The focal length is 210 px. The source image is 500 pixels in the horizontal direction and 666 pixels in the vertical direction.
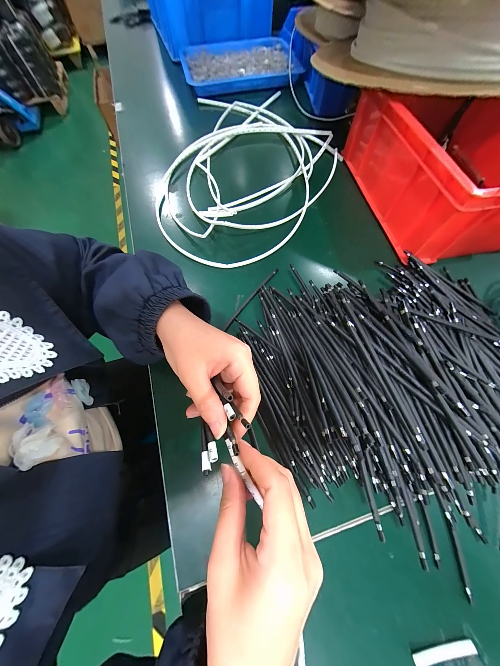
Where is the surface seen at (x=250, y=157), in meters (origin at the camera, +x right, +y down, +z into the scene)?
(0.002, -0.438, 0.524)

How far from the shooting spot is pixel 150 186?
136.4 cm

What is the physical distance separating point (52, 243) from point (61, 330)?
10.6 centimetres

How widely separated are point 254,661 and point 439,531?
229 mm

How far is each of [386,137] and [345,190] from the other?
0.300 ft

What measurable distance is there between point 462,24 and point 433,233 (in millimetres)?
280

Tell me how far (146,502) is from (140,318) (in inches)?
14.58

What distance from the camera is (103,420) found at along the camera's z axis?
396 millimetres

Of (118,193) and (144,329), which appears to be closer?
(144,329)

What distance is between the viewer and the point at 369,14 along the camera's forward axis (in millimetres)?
337

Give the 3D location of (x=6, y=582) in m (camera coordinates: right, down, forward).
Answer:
(-0.168, 0.172, 0.145)

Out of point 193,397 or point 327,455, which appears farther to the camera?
point 327,455

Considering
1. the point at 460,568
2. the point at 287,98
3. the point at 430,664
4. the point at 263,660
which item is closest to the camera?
the point at 263,660

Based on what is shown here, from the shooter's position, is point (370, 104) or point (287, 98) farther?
point (287, 98)

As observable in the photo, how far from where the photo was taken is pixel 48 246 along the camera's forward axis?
23.9cm

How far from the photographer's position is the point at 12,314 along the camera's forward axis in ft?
0.618

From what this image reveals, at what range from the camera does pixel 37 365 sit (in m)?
0.186

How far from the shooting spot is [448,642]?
191 millimetres

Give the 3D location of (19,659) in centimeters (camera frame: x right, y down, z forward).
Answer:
(-15.4, 21.8, 14.0)

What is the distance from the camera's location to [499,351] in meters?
0.271

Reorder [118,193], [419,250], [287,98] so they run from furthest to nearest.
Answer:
[118,193], [287,98], [419,250]

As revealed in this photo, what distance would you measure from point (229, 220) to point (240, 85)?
0.528 metres

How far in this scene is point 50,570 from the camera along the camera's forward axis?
168 mm
